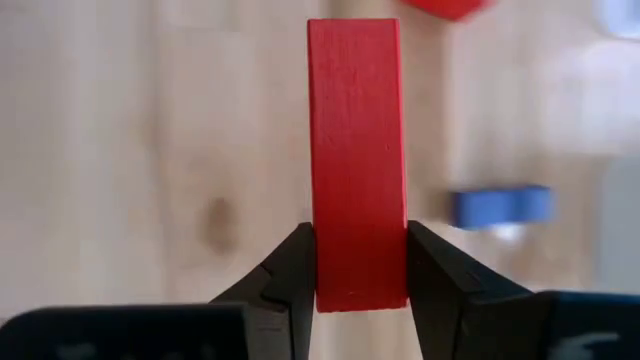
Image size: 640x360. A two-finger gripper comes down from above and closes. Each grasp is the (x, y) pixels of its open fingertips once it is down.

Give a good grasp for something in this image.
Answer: [[498, 173], [499, 235]]

